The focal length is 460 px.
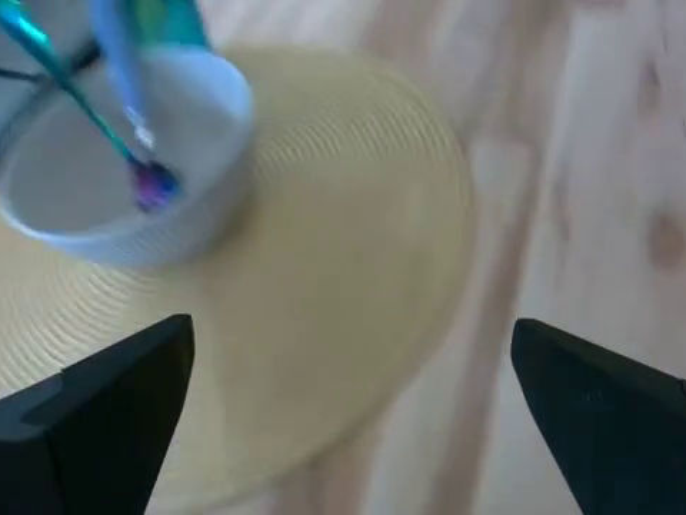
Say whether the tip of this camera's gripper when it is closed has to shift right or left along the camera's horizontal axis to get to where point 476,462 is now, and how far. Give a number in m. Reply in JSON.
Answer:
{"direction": "right", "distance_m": 0.058}

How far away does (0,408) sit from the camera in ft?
0.20

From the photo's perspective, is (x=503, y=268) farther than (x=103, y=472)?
Yes

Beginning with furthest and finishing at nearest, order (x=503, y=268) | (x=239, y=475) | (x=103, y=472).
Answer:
(x=503, y=268), (x=239, y=475), (x=103, y=472)

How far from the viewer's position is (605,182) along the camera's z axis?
0.957 feet

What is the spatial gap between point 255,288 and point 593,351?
0.22m

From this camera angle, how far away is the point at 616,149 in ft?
0.99

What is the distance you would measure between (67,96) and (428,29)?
291 mm

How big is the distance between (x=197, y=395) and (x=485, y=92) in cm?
29.0

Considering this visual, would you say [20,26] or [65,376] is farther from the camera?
[20,26]

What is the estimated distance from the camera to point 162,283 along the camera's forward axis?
30.0cm

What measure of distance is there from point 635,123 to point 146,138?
0.33 m

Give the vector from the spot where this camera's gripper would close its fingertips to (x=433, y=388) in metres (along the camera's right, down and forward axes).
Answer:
(0.042, 0.047, 0.131)

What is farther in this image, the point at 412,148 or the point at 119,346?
the point at 412,148

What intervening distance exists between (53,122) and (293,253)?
181mm

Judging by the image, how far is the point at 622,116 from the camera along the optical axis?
0.32m

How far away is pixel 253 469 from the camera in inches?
9.05

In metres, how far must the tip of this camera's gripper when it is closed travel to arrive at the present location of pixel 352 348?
0.15

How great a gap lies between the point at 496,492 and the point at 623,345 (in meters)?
0.10

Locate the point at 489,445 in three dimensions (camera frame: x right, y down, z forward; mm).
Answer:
(69, 90, 222)

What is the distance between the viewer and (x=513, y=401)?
231 mm

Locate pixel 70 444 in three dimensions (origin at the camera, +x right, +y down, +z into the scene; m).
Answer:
(-0.037, 0.025, 0.060)

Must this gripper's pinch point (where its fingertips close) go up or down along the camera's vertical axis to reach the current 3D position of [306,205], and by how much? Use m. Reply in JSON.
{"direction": "up", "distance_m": 0.055}

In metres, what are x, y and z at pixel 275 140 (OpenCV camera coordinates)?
(-0.053, -0.090, 0.357)

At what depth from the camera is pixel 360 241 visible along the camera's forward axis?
0.961ft

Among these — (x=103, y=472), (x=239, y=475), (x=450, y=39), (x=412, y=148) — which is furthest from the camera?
(x=450, y=39)

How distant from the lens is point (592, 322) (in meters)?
0.25
